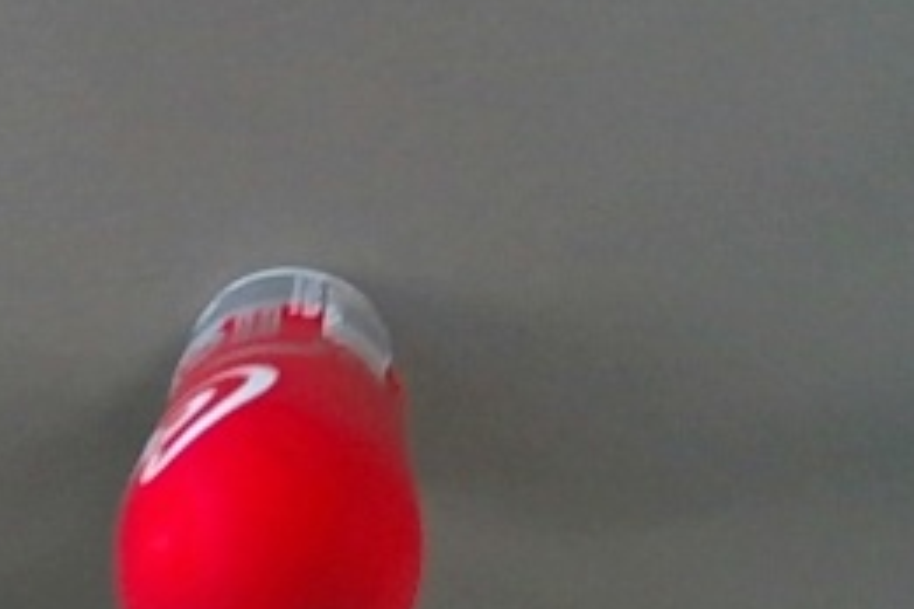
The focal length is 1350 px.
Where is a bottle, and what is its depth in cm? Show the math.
Location: (271, 526)
Endpoints: (120, 600), (411, 600)
Span in the image = 411 − 120 = 291 px
Actual span ≈ 4.4 cm
Distance from the camera = focal length × actual span ÷ span in the image = 1350 × 4.4 ÷ 291 = 20.4 cm
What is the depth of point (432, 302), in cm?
31.7
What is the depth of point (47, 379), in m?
0.322
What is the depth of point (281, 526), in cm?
19.5
